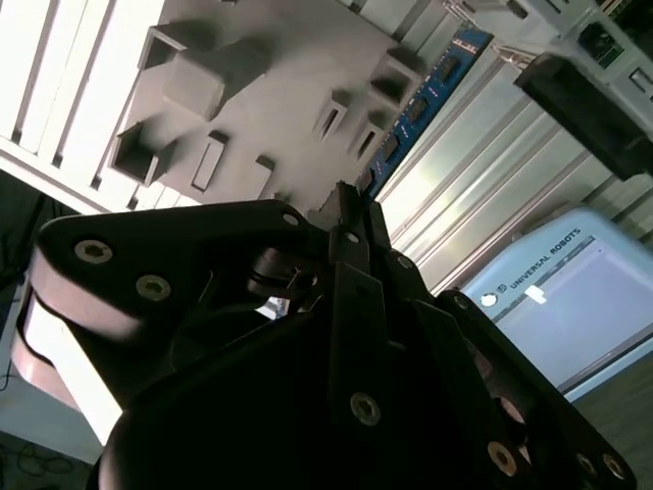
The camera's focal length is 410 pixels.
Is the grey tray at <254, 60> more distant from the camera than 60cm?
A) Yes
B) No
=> B
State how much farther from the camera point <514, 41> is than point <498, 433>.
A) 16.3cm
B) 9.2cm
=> A
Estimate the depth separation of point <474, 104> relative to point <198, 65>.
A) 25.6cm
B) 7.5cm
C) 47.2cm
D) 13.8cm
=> D
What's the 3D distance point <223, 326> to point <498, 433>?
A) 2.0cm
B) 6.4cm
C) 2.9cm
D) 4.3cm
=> B
